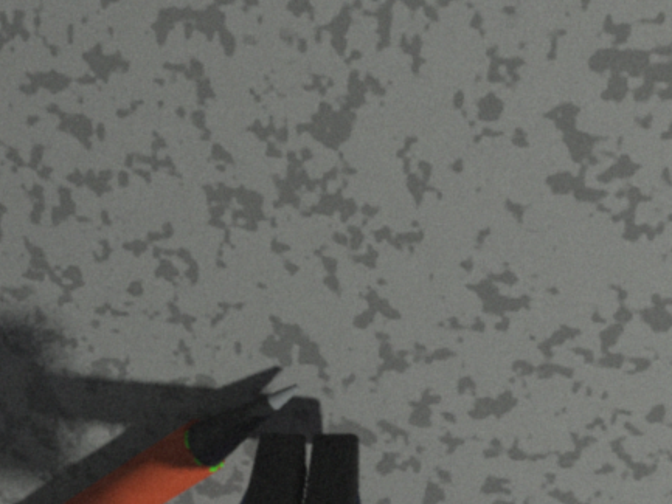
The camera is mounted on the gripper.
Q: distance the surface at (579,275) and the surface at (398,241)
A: 23 mm
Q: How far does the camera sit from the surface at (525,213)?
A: 104 mm
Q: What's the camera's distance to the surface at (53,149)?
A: 115 mm
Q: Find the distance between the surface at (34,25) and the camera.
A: 110 mm
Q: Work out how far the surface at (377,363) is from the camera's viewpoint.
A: 115 mm
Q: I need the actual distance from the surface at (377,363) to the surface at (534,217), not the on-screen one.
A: 30 mm
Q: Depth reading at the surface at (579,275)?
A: 105 mm
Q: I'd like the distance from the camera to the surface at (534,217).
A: 104 mm
